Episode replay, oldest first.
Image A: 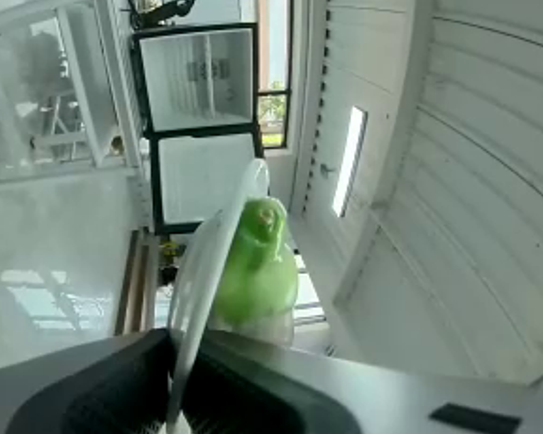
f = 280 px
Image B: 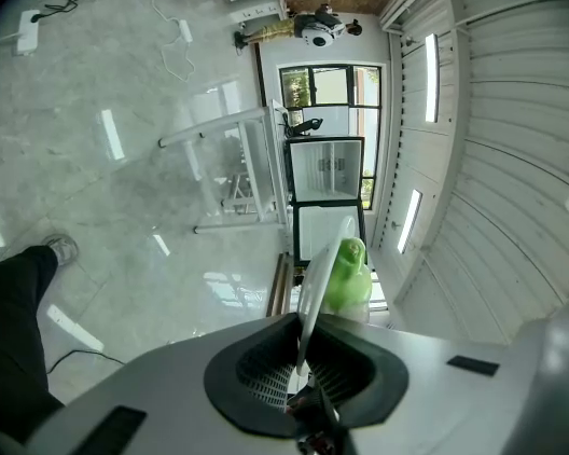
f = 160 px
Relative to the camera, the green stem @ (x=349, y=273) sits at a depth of 0.3 ft.
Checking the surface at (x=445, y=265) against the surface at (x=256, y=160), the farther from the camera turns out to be the surface at (x=445, y=265).
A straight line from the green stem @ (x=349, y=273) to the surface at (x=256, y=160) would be 3.5 ft long.
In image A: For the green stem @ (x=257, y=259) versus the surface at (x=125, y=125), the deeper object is the surface at (x=125, y=125).
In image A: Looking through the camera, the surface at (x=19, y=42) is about 3.3 ft away.
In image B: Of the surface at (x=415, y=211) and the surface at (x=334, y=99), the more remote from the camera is the surface at (x=334, y=99).
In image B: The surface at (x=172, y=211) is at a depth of 3.3 ft.
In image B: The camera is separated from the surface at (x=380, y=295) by 11.0 ft.
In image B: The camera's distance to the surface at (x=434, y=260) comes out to 6.3 ft.
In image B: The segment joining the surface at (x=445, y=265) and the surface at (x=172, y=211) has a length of 10.6 ft.
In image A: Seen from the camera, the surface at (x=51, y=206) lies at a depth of 4.7 ft.
